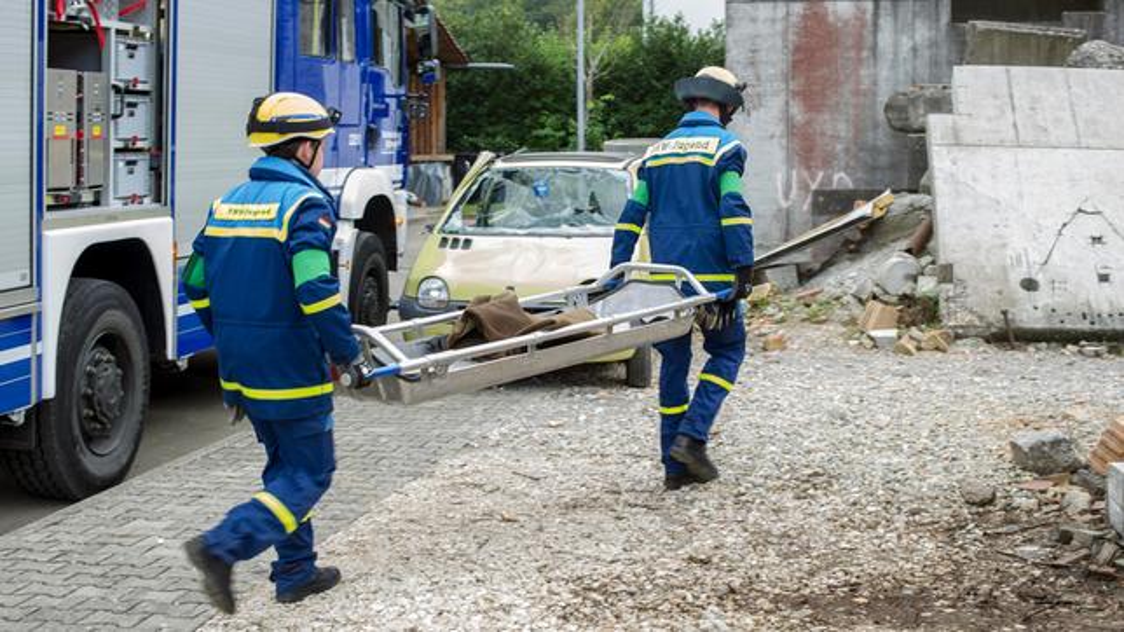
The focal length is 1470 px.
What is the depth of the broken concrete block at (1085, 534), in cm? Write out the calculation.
Endpoints: (1057, 533), (1113, 541)
Physical size ≈ 22.0 cm
Size in pixels = √((1113 − 1057)² + (541 − 533)²) = 57 px
Depth = focal length × physical size / size in pixels = 1470 × 22.0 / 57 = 567.4 cm
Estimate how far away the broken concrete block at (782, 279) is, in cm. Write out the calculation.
Endpoints: (767, 280), (798, 274)
Physical size ≈ 31.2 cm
Size in pixels = √((798 − 767)² + (280 − 274)²) = 32 px
Depth = focal length × physical size / size in pixels = 1470 × 31.2 / 32 = 1433.2 cm
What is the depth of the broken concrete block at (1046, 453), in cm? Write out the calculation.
Endpoints: (1011, 457), (1078, 450)
Physical size ≈ 32.3 cm
Size in pixels = √((1078 − 1011)² + (457 − 450)²) = 67 px
Depth = focal length × physical size / size in pixels = 1470 × 32.3 / 67 = 708.7 cm
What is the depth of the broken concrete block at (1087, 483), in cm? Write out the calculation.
Endpoints: (1072, 473), (1106, 490)
Physical size ≈ 16.6 cm
Size in pixels = √((1106 − 1072)² + (490 − 473)²) = 38 px
Depth = focal length × physical size / size in pixels = 1470 × 16.6 / 38 = 642.2 cm
